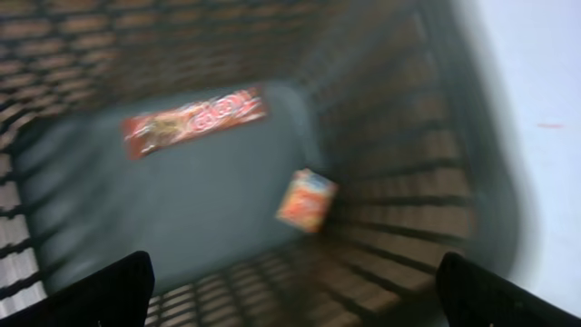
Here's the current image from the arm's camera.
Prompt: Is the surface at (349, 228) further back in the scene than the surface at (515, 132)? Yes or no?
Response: No

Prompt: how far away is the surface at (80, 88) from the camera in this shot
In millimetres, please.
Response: 292 millimeters

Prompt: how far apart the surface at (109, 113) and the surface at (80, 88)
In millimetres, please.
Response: 62 millimeters

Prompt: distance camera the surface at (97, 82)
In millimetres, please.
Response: 291 millimeters

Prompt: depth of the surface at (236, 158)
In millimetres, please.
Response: 400 millimeters

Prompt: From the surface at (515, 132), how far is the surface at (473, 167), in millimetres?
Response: 310 millimeters

